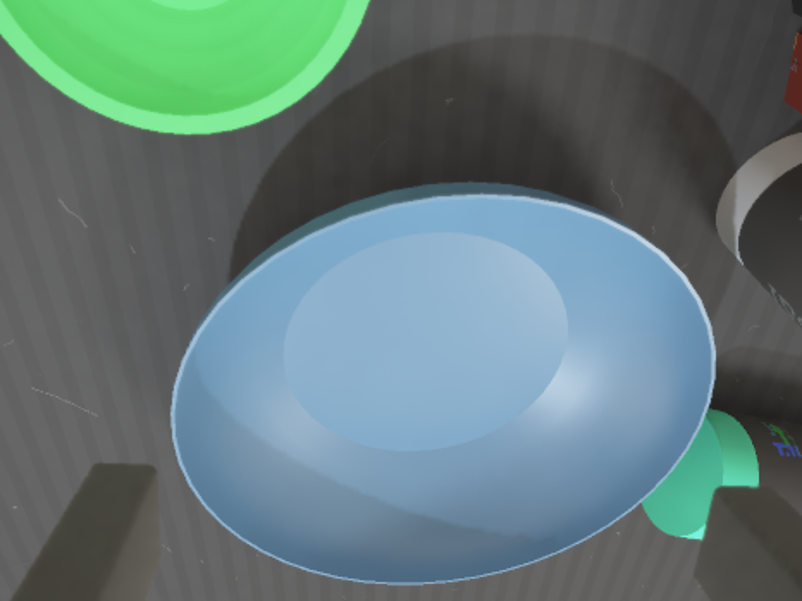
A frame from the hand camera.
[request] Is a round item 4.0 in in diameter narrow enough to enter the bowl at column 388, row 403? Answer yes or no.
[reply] yes
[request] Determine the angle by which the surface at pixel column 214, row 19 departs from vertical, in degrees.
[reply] approximately 54 degrees
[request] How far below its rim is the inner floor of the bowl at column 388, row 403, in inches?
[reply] approximately 1.5 in
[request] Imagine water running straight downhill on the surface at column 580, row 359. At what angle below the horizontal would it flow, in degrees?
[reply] approximately 31 degrees
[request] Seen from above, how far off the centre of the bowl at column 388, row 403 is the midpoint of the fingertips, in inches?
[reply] approximately 3.1 in
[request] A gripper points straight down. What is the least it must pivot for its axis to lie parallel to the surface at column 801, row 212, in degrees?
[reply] approximately 0 degrees
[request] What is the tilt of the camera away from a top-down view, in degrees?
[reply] approximately 37 degrees
